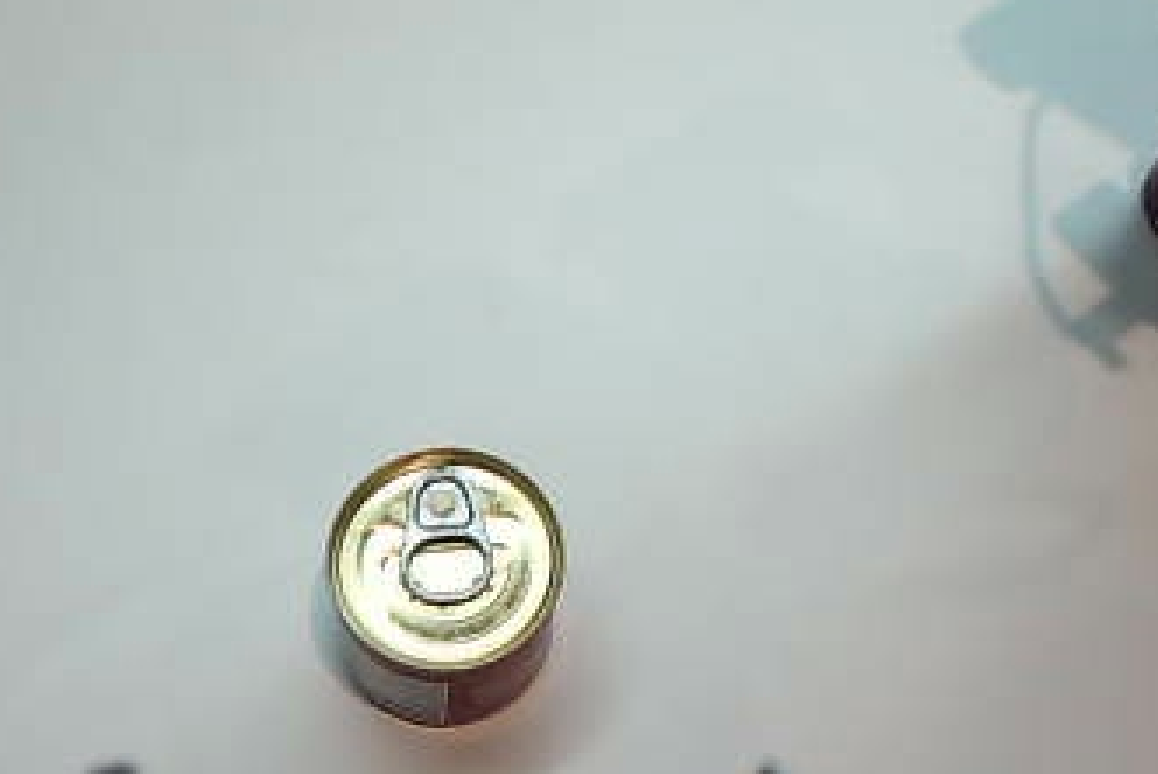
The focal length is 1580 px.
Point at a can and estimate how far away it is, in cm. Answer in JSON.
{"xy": [446, 551], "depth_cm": 36.1}
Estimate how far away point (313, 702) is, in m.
0.377
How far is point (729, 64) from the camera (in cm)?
51.2
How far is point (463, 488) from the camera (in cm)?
37.2
